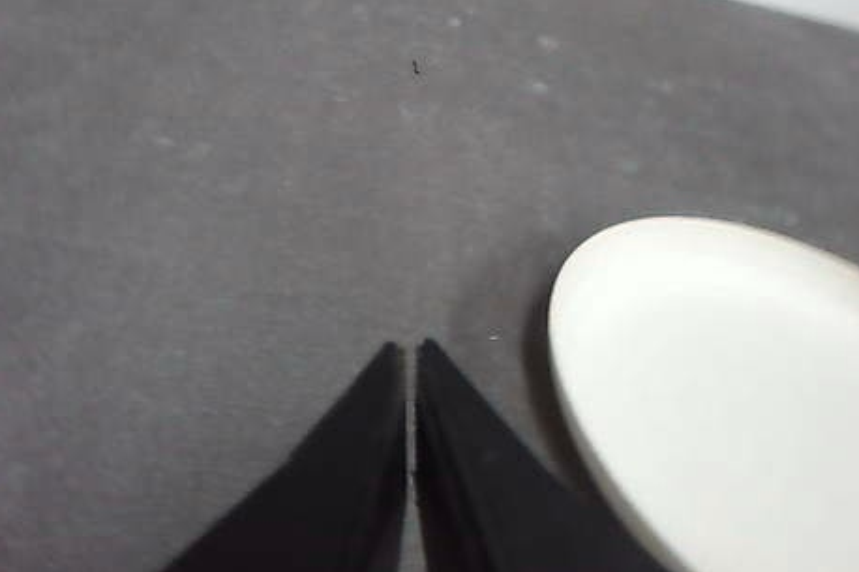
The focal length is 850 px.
The separation between the fingertips and the white plate at <775, 424> measures 24cm.
